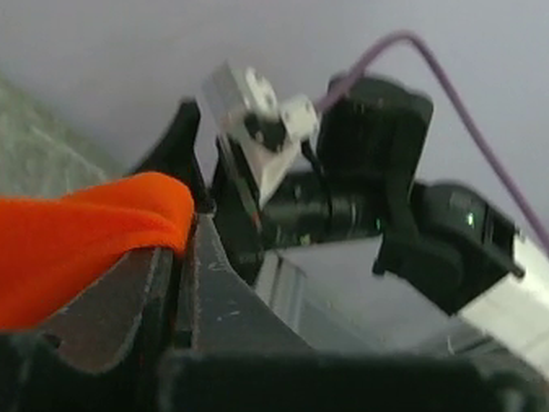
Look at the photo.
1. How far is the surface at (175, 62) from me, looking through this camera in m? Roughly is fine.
0.70
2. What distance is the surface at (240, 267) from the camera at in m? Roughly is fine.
0.38
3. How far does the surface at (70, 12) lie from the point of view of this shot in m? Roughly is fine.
0.68
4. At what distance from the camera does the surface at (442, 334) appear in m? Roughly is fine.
0.91
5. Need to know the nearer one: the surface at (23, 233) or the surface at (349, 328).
surface at (23, 233)
